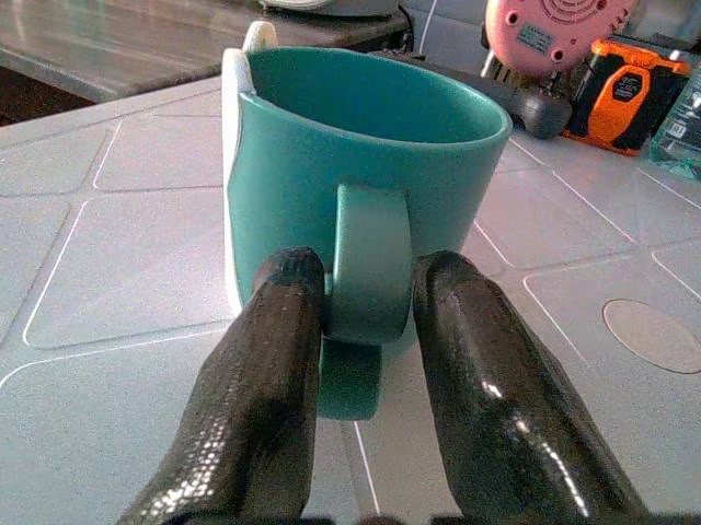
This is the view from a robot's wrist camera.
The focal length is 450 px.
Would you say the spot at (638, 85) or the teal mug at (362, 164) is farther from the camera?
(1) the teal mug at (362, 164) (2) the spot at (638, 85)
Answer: (2) the spot at (638, 85)
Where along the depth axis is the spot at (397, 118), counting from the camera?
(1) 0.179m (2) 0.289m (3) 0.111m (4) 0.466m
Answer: (1) 0.179m
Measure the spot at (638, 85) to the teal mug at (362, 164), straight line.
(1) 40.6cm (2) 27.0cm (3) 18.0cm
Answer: (1) 40.6cm
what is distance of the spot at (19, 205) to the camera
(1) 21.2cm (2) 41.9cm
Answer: (1) 21.2cm
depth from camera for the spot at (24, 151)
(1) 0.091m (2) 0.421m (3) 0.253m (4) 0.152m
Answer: (3) 0.253m
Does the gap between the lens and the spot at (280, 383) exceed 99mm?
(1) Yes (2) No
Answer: (2) No
